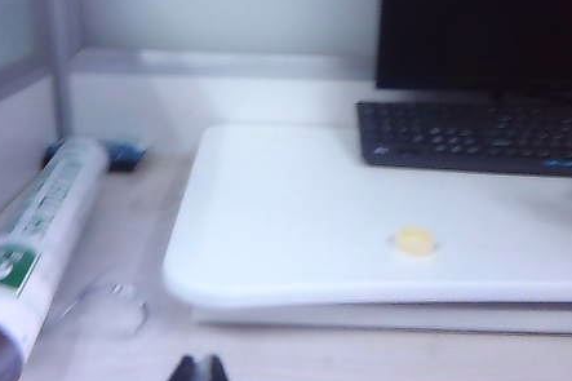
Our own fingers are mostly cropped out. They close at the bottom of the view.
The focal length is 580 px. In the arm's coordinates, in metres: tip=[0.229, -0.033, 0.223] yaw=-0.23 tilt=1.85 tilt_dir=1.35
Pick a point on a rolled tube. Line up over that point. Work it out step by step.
Rolled tube: at (20, 273)
Where the gripper would land: below the picture
Gap right in the picture ≈ -0.170 m
Gap up in the picture ≈ 0.325 m
Picture right, in the arm's axes = (cos(yaw), sin(yaw)) = (cos(-0.23), sin(-0.23)) = (0.974, -0.228)
Picture up, in the arm's axes = (-sin(yaw), cos(yaw)) = (0.228, 0.974)
Move = gap right × picture right + gap up × picture up = -0.170 × (0.974, -0.228) + 0.325 × (0.228, 0.974) = (-0.091, 0.355) m
Goal = tip + move = (0.229, -0.033) + (-0.091, 0.355) = (0.138, 0.322) m
Length of the move = √((-0.091)² + 0.355²) = 0.366 m
Lined up before moving (within 0.02 m)? 0.366 ≥ 0.02, so no
